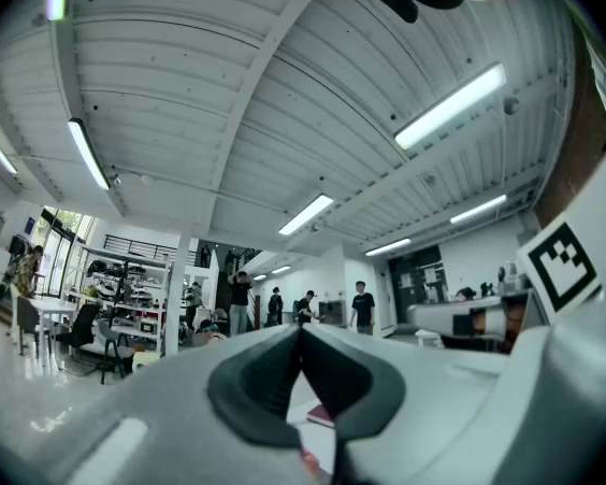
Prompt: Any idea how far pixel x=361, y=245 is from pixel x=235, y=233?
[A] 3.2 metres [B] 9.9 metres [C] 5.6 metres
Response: [A]

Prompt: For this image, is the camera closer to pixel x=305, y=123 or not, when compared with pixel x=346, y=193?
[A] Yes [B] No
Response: [A]

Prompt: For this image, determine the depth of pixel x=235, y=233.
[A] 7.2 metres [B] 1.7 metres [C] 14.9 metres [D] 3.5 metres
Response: [D]

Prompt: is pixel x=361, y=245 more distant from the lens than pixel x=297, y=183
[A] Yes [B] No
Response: [A]

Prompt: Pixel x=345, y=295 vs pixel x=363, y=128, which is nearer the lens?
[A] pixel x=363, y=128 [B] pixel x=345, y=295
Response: [A]

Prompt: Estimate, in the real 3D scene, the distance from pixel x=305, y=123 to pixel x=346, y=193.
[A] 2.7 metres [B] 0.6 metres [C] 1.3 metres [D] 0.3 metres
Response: [C]

